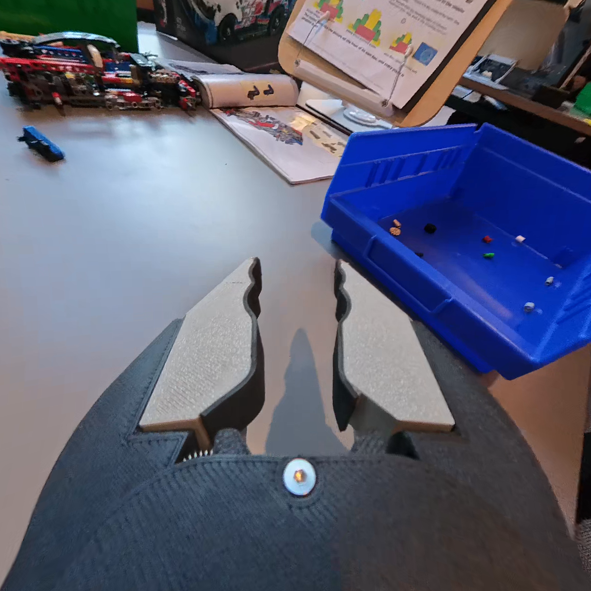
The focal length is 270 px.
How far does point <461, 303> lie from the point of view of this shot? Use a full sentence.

In camera coordinates, point <461, 303> has a depth of 19.1 centimeters.

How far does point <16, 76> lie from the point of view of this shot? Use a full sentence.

In camera coordinates, point <16, 76> has a depth of 31.2 centimeters.

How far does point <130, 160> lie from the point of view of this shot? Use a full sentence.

In camera coordinates, point <130, 160> has a depth of 31.4 centimeters.

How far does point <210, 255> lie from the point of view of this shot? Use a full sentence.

In camera coordinates, point <210, 255> has a depth of 24.4 centimeters.

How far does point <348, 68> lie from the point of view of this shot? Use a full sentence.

In camera coordinates, point <348, 68> has a depth of 46.1 centimeters.

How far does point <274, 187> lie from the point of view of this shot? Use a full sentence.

In camera coordinates, point <274, 187> has a depth of 34.1 centimeters.

